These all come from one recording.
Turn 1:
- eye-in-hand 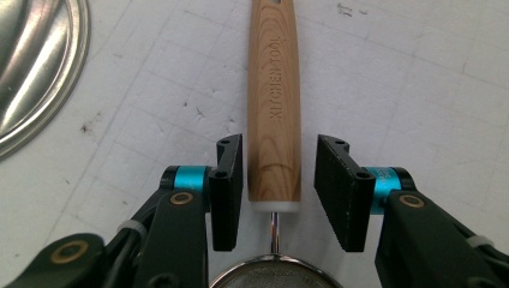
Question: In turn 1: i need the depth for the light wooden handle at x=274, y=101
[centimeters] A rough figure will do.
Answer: Approx. 11 centimetres.

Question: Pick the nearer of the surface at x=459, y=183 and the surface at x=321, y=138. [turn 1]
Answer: The surface at x=321, y=138.

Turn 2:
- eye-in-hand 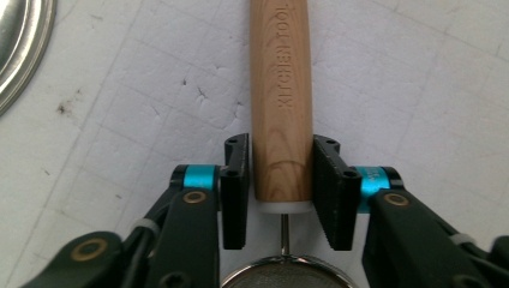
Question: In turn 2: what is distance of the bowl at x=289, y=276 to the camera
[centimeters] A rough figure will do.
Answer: Approx. 9 centimetres.

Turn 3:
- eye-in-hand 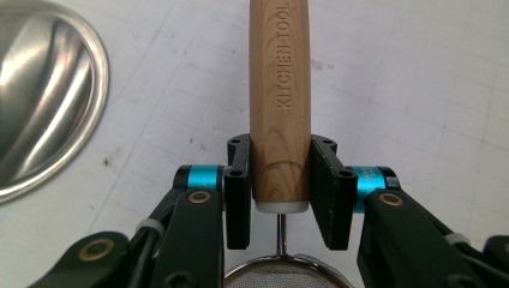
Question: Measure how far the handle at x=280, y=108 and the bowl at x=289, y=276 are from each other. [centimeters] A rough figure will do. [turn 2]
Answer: Approx. 6 centimetres.

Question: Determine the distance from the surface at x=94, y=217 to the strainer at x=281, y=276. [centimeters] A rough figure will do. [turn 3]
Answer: Approx. 12 centimetres.

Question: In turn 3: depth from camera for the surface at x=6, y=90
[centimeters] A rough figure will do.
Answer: Approx. 16 centimetres.

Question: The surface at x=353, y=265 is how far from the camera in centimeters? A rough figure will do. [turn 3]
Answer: Approx. 14 centimetres.

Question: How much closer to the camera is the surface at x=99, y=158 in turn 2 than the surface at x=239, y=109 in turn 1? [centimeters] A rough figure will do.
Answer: 2 centimetres.

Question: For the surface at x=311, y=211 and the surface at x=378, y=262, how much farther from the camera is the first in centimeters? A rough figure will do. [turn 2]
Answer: Approx. 4 centimetres.

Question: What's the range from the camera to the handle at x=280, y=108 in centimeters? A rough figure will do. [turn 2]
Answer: Approx. 9 centimetres.

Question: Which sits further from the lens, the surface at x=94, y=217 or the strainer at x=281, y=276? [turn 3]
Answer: The surface at x=94, y=217.

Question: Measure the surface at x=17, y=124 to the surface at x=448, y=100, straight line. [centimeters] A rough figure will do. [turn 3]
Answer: Approx. 27 centimetres.

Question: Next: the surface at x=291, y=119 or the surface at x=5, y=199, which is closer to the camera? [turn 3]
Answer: The surface at x=291, y=119.

